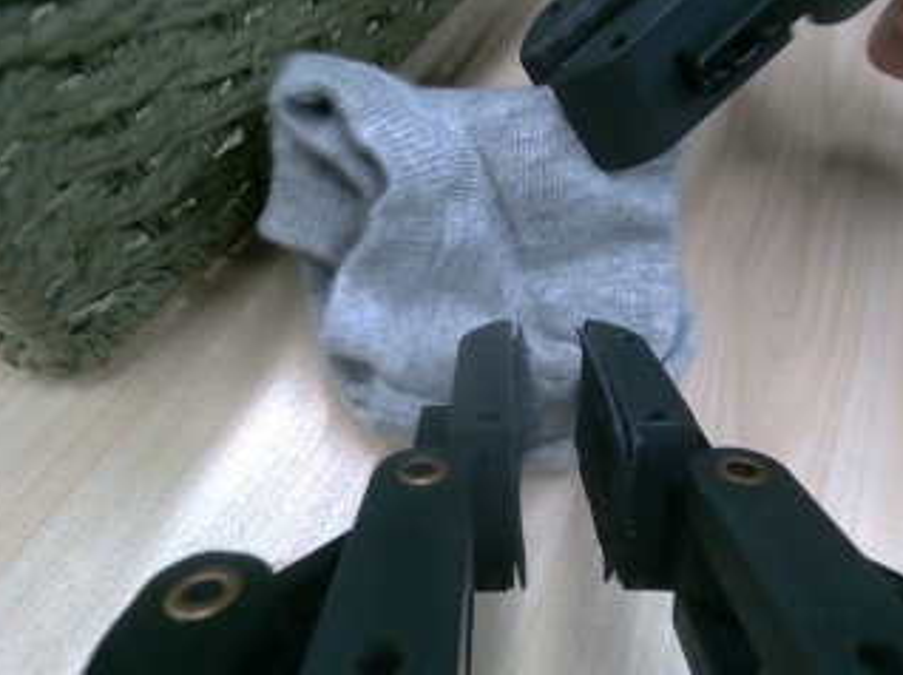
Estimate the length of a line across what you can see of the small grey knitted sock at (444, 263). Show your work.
Physical size ≈ 7.0 cm
Opposite edges: (266, 237), (687, 300)
Apparent size = √((687 − 266)² + (300 − 237)²) = 426 px
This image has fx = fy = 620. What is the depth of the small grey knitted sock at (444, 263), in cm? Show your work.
Depth = focal length × physical size / apparent size = 620 × 7.0 / 426 = 10.2 cm
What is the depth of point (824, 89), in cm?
22.8
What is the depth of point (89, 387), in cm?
11.5
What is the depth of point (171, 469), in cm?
11.0
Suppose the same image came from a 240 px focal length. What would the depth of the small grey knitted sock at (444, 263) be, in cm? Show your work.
Depth = focal length × physical size / apparent size = 240 × 7.0 / 426 = 3.9 cm
